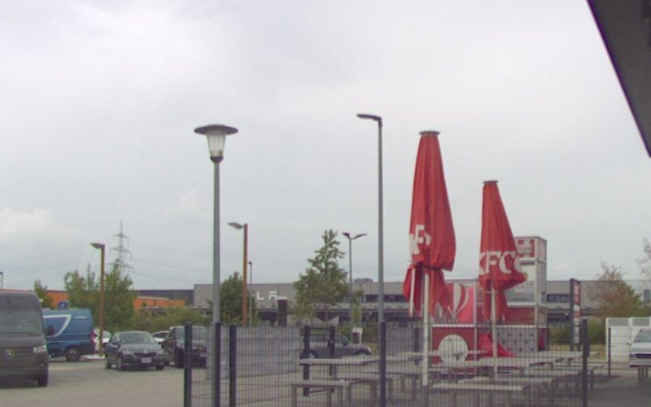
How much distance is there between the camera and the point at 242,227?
3511 centimetres

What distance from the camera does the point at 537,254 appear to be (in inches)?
866

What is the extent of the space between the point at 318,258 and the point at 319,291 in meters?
1.51

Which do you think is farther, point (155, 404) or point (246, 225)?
point (246, 225)

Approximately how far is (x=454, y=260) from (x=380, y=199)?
5497 millimetres

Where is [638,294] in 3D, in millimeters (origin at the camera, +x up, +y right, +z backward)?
(-7157, 25407, -65033)

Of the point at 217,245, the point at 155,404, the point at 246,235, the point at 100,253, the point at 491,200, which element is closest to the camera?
the point at 217,245

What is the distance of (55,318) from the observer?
3902 centimetres

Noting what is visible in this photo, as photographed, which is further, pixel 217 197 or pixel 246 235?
pixel 246 235

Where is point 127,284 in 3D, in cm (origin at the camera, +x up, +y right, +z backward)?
(-432, -1075, -4418)

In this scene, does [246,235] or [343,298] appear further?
[343,298]

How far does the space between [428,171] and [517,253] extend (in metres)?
4.72

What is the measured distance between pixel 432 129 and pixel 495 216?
447 centimetres

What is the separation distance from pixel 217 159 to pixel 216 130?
0.41 m

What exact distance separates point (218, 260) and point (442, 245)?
342 cm

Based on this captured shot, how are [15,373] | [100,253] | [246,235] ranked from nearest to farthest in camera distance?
[15,373] → [246,235] → [100,253]

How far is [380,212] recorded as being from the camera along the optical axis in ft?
58.7

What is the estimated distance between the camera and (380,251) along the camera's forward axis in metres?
17.8

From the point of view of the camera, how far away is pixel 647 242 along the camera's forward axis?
61.4 m

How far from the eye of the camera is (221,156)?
1191 cm

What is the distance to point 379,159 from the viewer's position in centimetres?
1805

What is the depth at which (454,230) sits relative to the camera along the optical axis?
12.7 m

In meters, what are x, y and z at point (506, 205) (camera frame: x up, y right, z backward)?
(-0.05, 3.71, -16.69)
